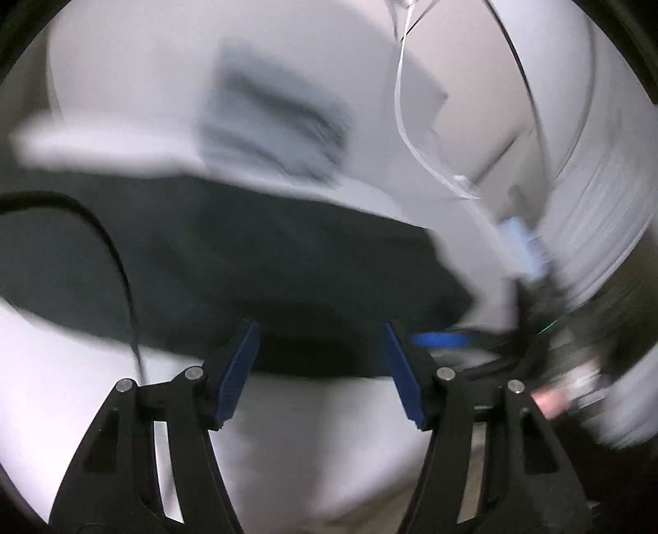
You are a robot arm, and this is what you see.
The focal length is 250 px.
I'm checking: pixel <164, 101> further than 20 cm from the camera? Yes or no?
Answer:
yes
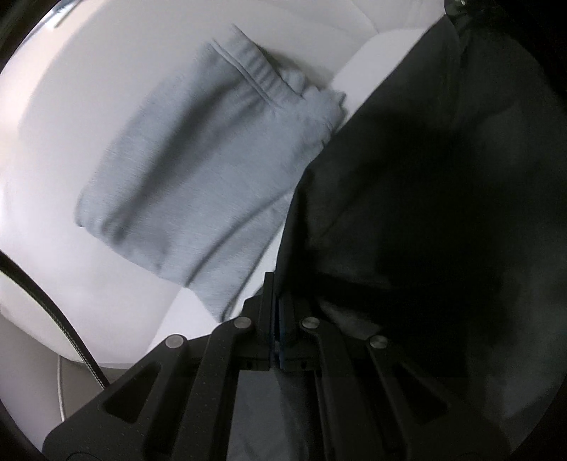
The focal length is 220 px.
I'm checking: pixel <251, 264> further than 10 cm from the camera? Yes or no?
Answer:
yes
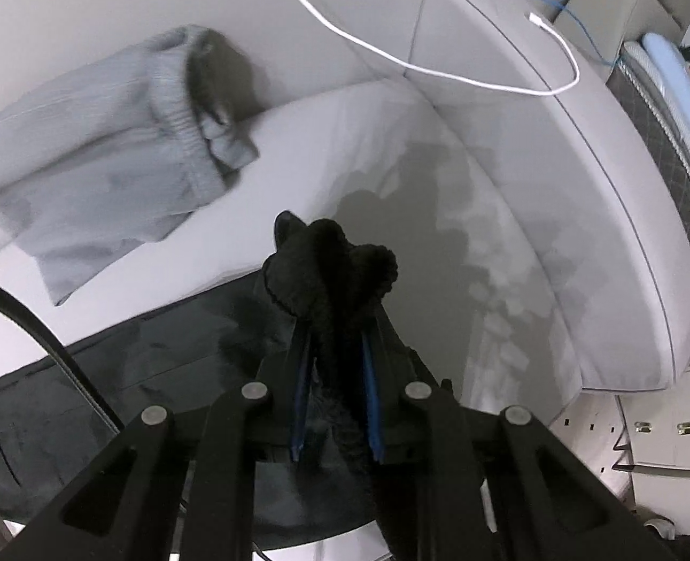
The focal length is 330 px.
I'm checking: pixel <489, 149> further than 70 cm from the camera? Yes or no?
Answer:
no
